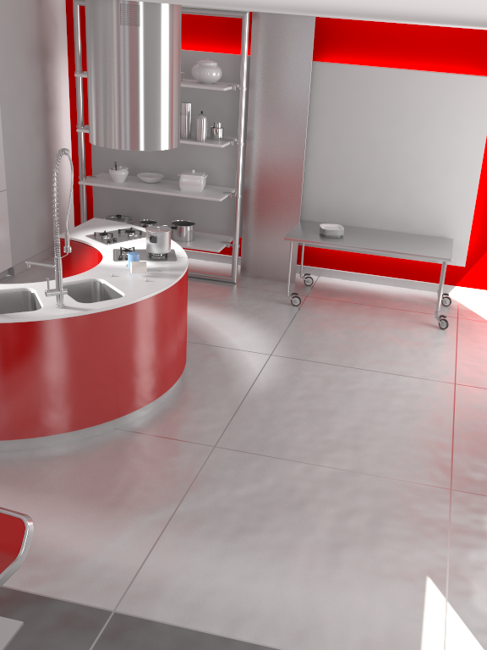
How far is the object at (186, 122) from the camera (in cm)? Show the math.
Edge pixels: (186, 102), (185, 138)
Real size ~ 34.7 cm
Size in the image = sqrt((186 - 185)**2 + (138 - 102)**2) = 36 px
Focal length ~ 750 px
Distance = focal length * real size / size in the image = 750 * 34.7 / 36 = 722.9 cm
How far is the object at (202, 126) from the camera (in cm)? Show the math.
Edge pixels: (201, 110), (201, 141)
Real size ~ 29.3 cm
Size in the image = 141 - 110 = 31 px
Distance = focal length * real size / size in the image = 750 * 29.3 / 31 = 708.9 cm
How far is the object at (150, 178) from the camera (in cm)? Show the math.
Edge pixels: (137, 175), (163, 177)
Real size ~ 26.7 cm
Size in the image = sqrt((163 - 137)**2 + (177 - 175)**2) = 26 px
Distance = focal length * real size / size in the image = 750 * 26.7 / 26 = 770.2 cm
